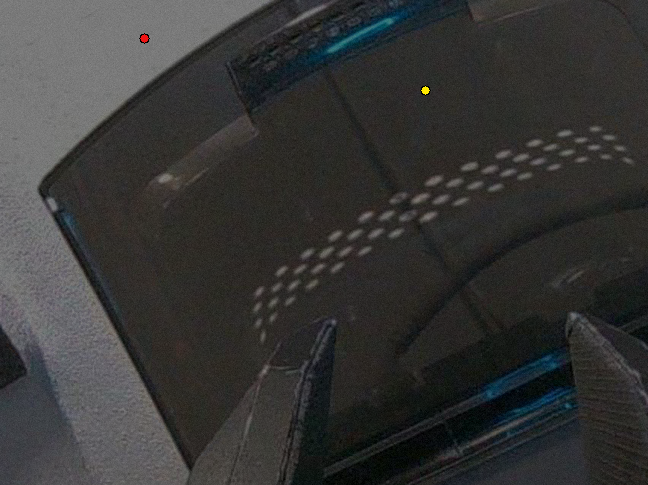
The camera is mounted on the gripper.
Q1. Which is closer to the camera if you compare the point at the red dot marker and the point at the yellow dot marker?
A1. point at the yellow dot marker

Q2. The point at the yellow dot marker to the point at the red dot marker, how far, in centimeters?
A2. 26.2

